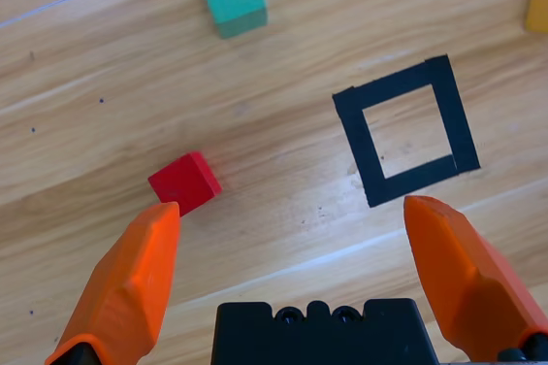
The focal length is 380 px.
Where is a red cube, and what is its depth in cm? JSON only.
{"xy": [183, 181], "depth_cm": 29.4}
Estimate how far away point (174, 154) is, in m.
0.334
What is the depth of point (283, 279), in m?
0.344
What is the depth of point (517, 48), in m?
0.318
